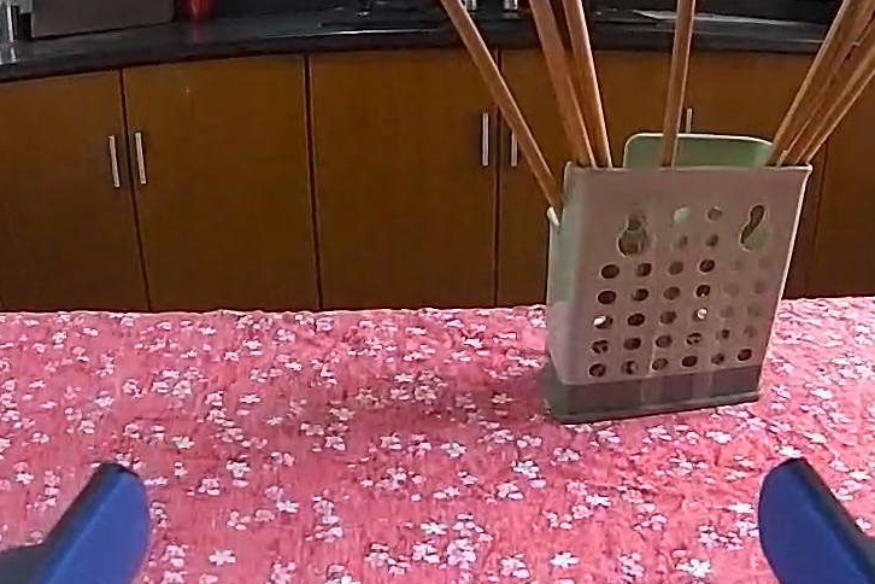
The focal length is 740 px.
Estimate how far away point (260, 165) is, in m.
1.442
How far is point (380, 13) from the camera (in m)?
1.548
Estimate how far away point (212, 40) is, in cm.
138.2
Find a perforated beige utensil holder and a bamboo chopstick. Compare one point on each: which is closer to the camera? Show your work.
Perforated beige utensil holder: pixel (663, 266), depth: about 36.5 cm
Bamboo chopstick: pixel (456, 10), depth: about 28.9 cm
Compare the depths: 28.9 < 36.5
Closer: bamboo chopstick
